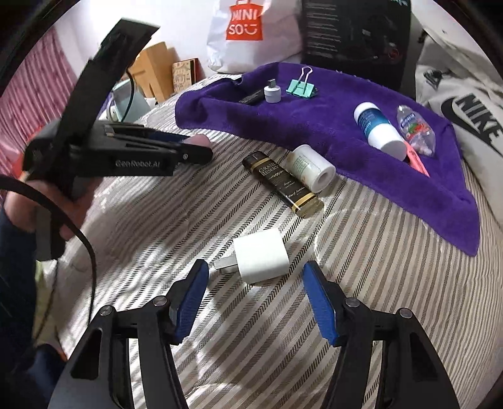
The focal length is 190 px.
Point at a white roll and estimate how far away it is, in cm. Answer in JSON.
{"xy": [311, 167], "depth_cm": 13.8}
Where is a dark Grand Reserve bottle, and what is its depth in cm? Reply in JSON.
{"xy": [283, 182], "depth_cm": 15.1}
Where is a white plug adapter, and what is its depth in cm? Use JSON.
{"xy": [261, 255], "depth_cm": 10.4}
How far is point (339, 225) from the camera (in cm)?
13.6
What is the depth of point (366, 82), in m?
0.218
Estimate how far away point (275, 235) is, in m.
0.110
